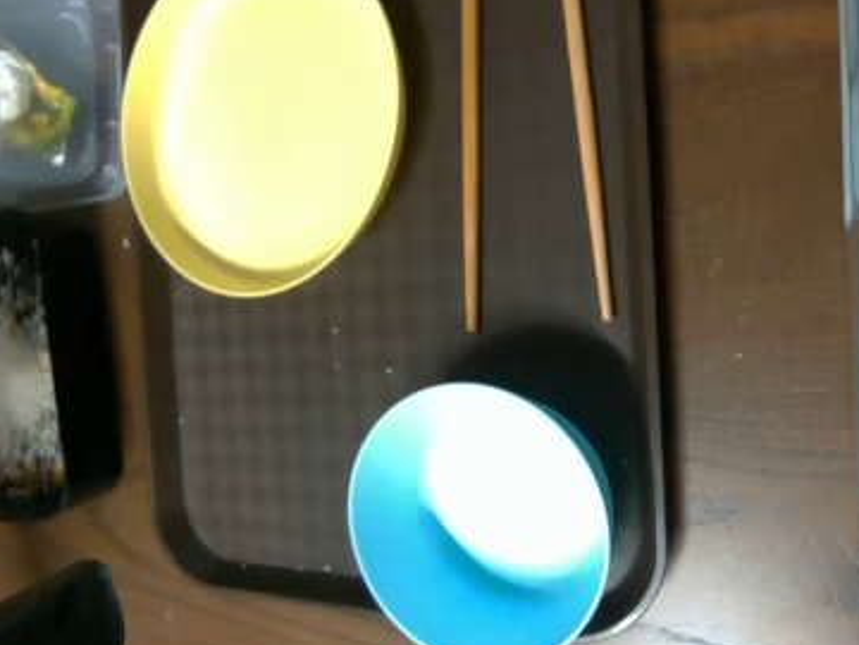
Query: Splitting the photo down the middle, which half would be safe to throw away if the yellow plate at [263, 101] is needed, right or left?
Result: right
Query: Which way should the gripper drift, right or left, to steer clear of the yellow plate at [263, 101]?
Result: right
